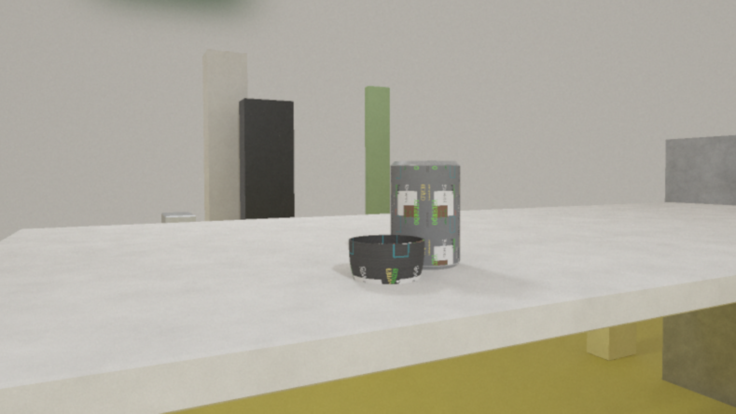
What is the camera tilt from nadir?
86°.

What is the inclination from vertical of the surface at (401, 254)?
2°.

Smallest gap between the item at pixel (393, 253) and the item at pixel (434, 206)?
0.3 inches.

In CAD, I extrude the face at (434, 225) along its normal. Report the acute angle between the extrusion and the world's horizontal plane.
0°.

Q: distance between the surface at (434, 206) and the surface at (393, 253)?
3.5 inches.

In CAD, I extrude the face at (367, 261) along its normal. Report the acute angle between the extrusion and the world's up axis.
85°.

